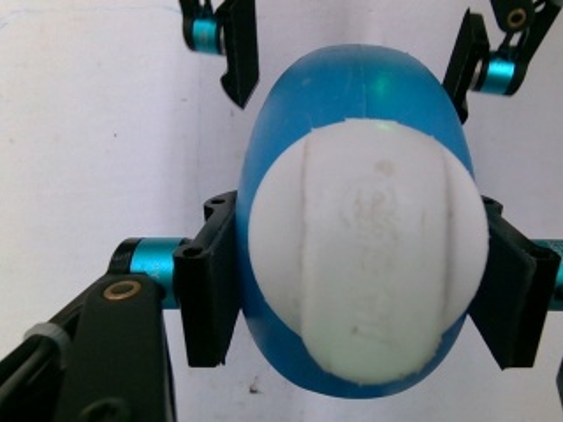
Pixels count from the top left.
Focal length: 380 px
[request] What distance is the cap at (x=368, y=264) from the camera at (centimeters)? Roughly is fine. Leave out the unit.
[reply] 6
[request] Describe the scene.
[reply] A smooth, rounded blue object with a large white cap-like top sits between black gripper jaws with shiny teal joints. Faint raised markings show on the white top. The background is a pale, plain surface with a few small dark specks.
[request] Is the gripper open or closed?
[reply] Partly open, around an object
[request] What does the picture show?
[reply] The picture shows a blue, bottle-like object with a white top between black gripper jaws, against a pale surface.
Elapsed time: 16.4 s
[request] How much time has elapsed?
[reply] The elapsed time is 16.4 s.
